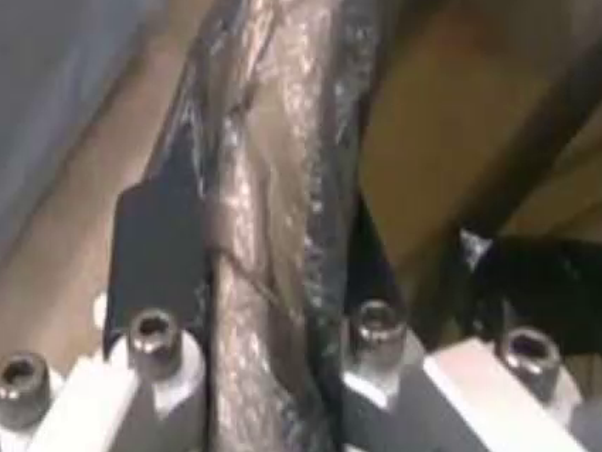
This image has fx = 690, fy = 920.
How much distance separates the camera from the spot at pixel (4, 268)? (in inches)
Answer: About 25.8 inches.
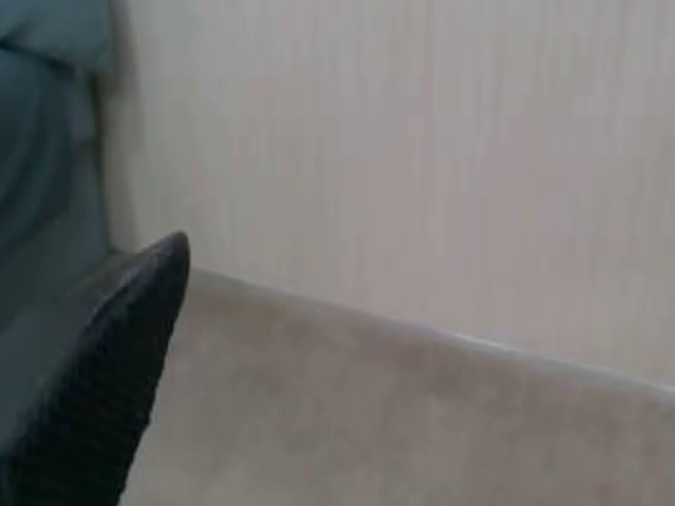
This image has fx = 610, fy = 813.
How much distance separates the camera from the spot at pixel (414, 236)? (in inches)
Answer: About 34.6 inches.
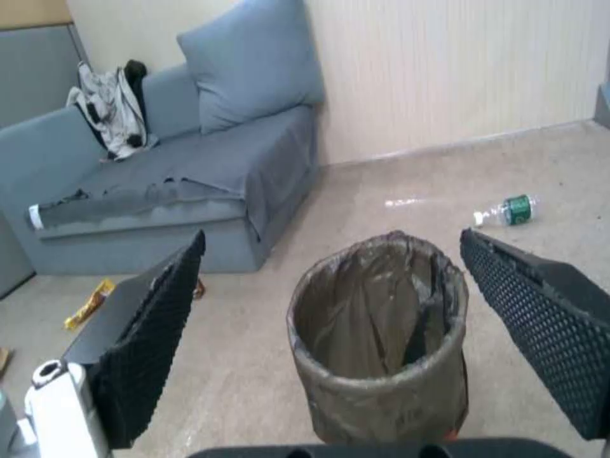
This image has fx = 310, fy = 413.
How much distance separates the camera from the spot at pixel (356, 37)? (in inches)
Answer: About 58.6 inches.
